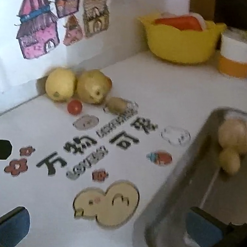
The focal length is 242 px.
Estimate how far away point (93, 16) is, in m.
0.433
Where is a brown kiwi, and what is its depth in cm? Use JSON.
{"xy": [116, 104], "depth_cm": 36.5}
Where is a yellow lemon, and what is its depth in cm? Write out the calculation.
Pixel: (60, 84)
Edges: (44, 84), (76, 84)
Apparent size = 76 − 44 = 32 px
Real size ≈ 5.4 cm
Distance = focal length × real size ÷ apparent size = 242 × 5.4 ÷ 32 = 40.8 cm
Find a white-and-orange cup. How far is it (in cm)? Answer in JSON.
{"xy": [236, 55], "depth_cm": 44.4}
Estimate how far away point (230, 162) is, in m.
0.256
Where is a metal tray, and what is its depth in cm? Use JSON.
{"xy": [173, 212], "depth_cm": 23.3}
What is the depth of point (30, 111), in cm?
39.4
